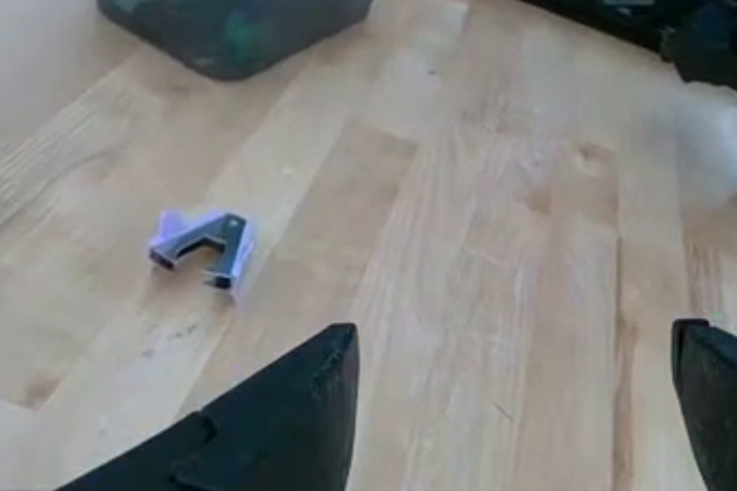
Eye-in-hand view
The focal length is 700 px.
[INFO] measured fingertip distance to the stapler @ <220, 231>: 10.0 inches
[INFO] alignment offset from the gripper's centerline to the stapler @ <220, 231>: left 4.7 inches, then down 2.4 inches
